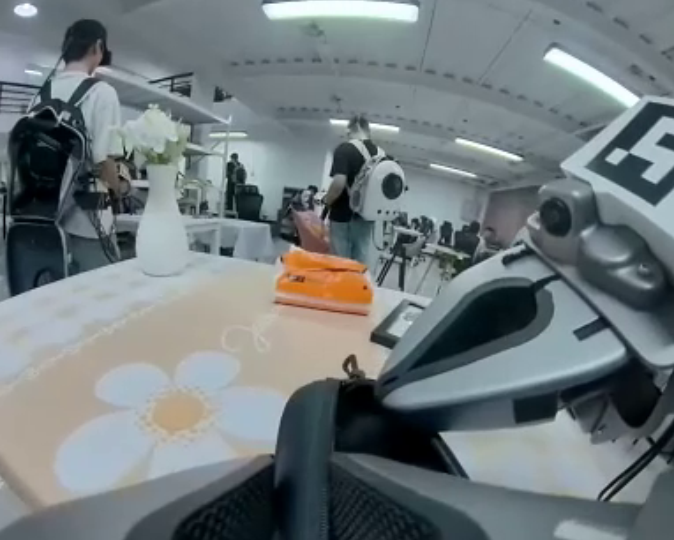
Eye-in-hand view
### Depth-wise, point (138, 406) or point (445, 129): which comes first?
Point (138, 406)

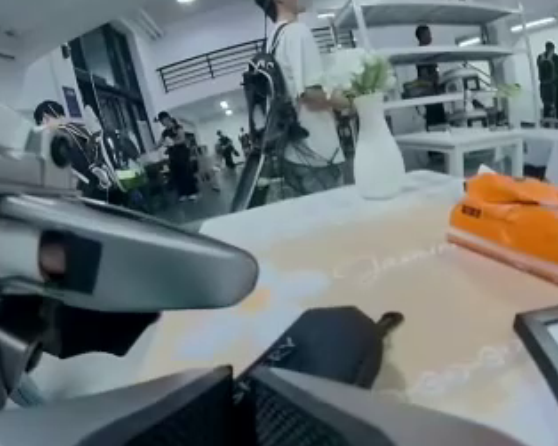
### Depth-wise, point (50, 89) or point (105, 66): which comes first?
Point (50, 89)

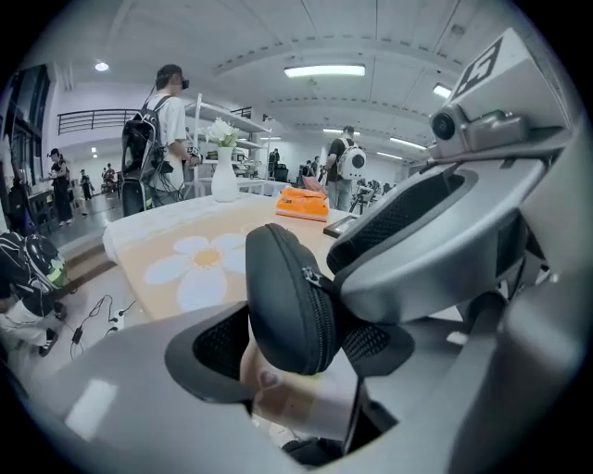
### Depth-wise, point (394, 205) or point (333, 217): which comes first?
Point (394, 205)

